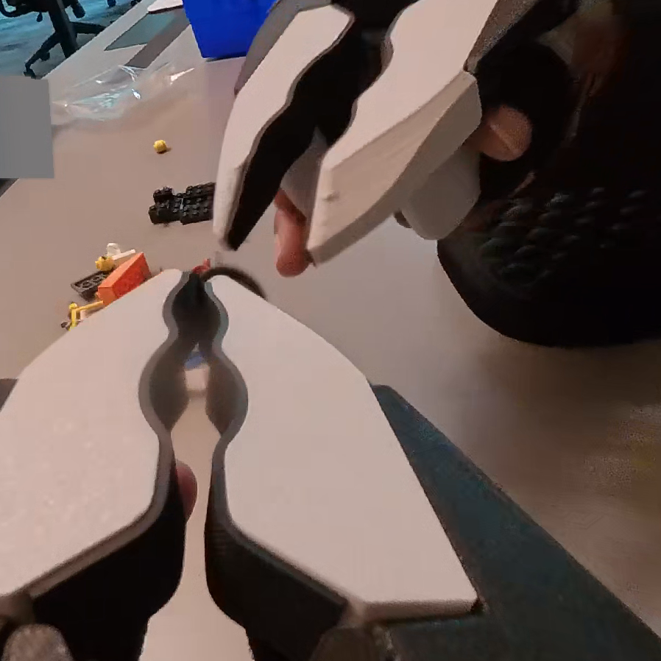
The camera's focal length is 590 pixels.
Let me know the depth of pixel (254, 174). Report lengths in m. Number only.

0.163

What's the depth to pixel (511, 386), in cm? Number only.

28.6

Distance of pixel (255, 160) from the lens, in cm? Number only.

16.3

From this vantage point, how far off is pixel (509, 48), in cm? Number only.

15.6

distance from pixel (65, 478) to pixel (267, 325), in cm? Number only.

4.7

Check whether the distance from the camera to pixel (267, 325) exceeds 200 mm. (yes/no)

No.

